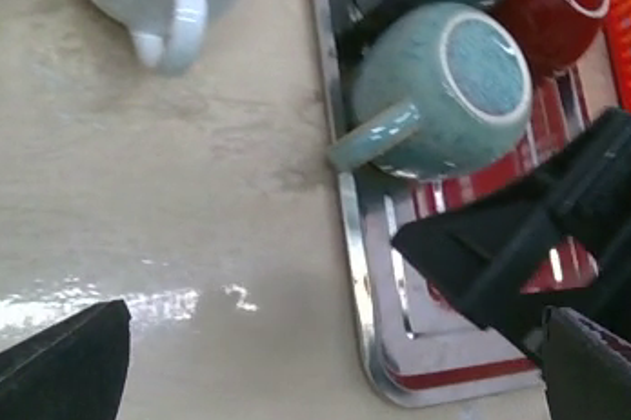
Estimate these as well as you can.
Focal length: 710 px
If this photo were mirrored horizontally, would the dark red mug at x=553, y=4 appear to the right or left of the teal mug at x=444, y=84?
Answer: left
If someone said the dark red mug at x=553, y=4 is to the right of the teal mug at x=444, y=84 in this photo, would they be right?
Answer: yes
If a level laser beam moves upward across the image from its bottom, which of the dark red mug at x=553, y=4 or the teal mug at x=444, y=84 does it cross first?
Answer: the teal mug
